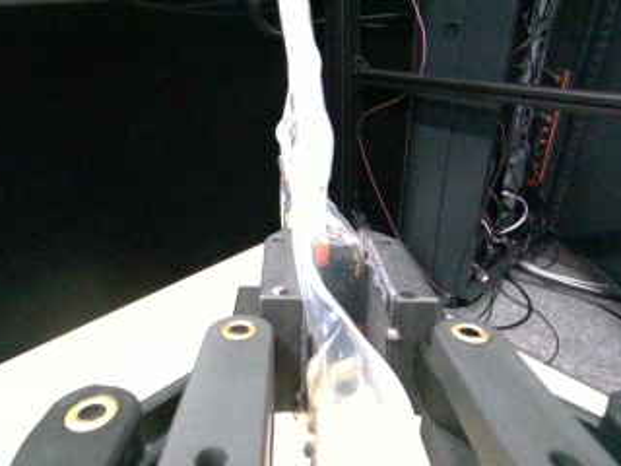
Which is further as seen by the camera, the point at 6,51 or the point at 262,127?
the point at 262,127

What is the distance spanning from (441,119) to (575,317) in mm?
836

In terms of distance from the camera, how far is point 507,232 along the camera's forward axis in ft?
5.018

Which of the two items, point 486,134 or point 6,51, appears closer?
point 6,51

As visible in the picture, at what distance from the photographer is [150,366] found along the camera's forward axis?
40.1 centimetres

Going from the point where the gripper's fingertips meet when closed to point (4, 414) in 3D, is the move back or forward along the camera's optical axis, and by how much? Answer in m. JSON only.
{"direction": "forward", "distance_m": 0.241}

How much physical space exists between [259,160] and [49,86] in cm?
58.1

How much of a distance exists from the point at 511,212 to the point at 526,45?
1.886 ft

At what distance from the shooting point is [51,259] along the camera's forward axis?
0.941 metres

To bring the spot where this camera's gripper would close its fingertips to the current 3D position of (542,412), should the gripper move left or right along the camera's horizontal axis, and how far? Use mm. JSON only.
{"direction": "right", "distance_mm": 28}

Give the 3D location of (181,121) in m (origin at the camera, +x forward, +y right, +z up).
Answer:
(1.057, -0.330, 0.285)

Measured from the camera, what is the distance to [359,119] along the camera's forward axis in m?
1.337

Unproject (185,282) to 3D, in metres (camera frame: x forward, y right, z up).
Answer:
(0.520, -0.157, -0.062)

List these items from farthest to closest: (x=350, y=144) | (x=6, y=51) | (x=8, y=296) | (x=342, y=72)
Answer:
(x=350, y=144) > (x=342, y=72) > (x=8, y=296) > (x=6, y=51)

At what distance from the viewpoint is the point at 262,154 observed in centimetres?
126.7

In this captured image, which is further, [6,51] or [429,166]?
[429,166]

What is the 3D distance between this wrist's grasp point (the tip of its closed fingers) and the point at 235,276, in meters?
0.431

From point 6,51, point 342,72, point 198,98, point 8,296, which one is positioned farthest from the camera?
point 342,72

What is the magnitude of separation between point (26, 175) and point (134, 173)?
0.235 meters

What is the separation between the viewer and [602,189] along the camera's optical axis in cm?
143.4

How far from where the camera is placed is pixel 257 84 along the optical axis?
1.180 m

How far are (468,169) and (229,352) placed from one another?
1.282 m

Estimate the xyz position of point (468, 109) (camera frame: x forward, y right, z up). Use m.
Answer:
(1.169, 0.427, 0.335)

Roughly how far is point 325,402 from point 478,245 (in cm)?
147.1

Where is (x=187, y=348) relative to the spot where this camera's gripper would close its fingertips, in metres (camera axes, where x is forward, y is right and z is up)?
(0.308, -0.128, -0.111)

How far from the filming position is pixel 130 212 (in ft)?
3.413

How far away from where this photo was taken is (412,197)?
1.402 m
